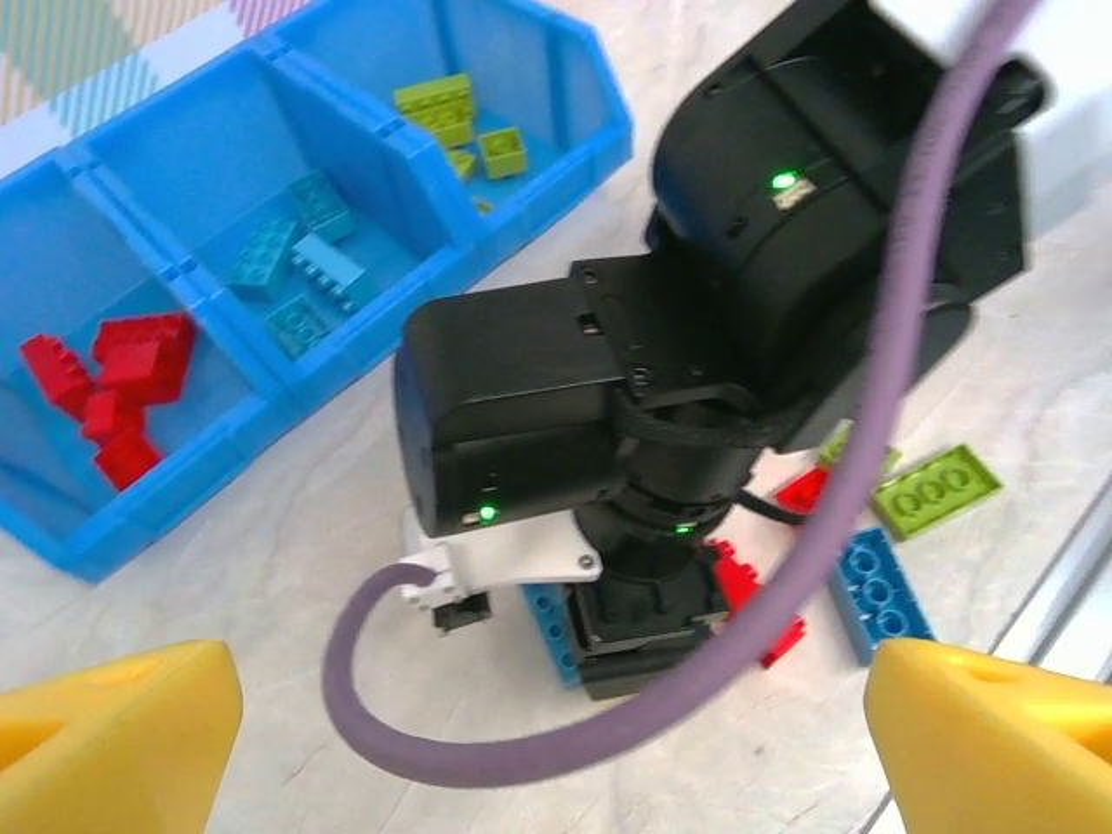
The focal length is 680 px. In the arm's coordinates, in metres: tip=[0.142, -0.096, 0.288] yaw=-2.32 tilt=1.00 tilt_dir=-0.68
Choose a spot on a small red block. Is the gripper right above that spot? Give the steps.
Small red block: at (129, 456)
Spot straight below the gripper: (612, 785)
Gap right in the picture ≈ -0.291 m
Gap up in the picture ≈ 0.184 m
Picture right, in the arm's axes = (cos(yaw), sin(yaw)) = (cos(-2.32), sin(-2.32)) = (-0.681, -0.732)
Picture up, in the arm's axes = (-sin(yaw), cos(yaw)) = (0.732, -0.681)
Move = gap right × picture right + gap up × picture up = -0.291 × (-0.681, -0.732) + 0.184 × (0.732, -0.681) = (0.333, 0.088) m
Target = tip + move = (0.142, -0.096) + (0.333, 0.088) = (0.475, -0.008) m
Distance to move = √(0.333² + 0.088²) = 0.344 m
Lined up (within 0.02 m)? 0.344 ≥ 0.02, so no
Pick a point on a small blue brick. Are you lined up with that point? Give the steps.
Small blue brick: at (874, 598)
Spot straight below the gripper: (612, 785)
Gap right in the picture ≈ 0.139 m
Gap up in the picture ≈ 0.081 m
Picture right, in the arm's axes = (cos(yaw), sin(yaw)) = (cos(-2.32), sin(-2.32)) = (-0.681, -0.732)
Picture up, in the arm's axes = (-sin(yaw), cos(yaw)) = (0.732, -0.681)
Move = gap right × picture right + gap up × picture up = 0.139 × (-0.681, -0.732) + 0.081 × (0.732, -0.681) = (-0.035, -0.157) m
Target = tip + move = (0.142, -0.096) + (-0.035, -0.157) = (0.107, -0.253) m
Distance to move = √((-0.035)² + (-0.157)²) = 0.161 m
Lined up (within 0.02 m)? 0.161 ≥ 0.02, so no
